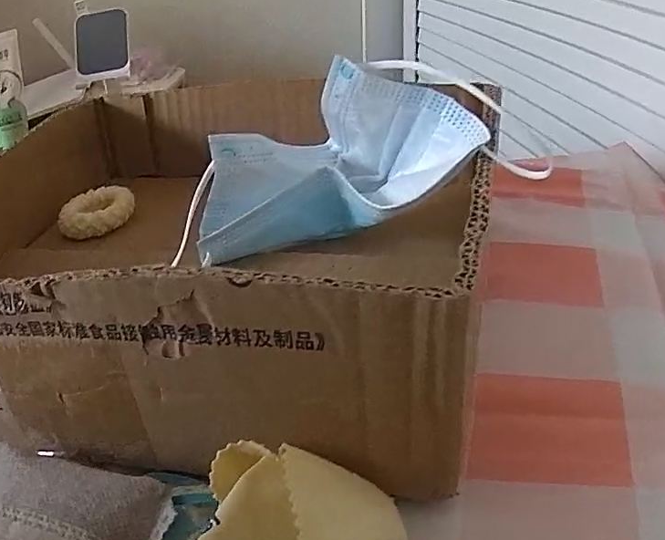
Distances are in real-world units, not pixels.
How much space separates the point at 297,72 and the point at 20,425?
90.8cm

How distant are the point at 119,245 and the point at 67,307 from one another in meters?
0.17

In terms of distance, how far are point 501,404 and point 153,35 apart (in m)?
0.91

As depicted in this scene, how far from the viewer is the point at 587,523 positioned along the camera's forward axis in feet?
0.62

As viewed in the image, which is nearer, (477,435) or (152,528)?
(152,528)

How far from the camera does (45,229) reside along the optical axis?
37.8 centimetres

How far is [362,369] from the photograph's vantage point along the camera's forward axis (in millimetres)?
177

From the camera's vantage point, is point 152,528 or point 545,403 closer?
point 152,528

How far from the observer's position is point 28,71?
0.94 metres

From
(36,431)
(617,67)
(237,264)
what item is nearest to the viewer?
(36,431)

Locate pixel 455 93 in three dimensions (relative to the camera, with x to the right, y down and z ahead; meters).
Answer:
(0.069, -0.103, 0.379)

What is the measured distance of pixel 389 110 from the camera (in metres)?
0.28

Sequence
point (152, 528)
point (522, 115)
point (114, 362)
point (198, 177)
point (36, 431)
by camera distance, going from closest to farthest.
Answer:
point (152, 528) → point (114, 362) → point (36, 431) → point (198, 177) → point (522, 115)

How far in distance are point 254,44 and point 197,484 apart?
3.030 feet

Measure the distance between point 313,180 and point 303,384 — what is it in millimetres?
147

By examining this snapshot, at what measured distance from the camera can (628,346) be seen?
0.876ft

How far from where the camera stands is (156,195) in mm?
412

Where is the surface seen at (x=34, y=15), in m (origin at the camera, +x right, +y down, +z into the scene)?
(-0.440, -0.404, 0.909)

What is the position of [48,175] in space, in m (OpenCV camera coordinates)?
(-0.166, -0.062, 0.379)

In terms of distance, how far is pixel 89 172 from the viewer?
42.2 cm

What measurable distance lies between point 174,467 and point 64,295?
69mm

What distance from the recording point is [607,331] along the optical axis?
277mm
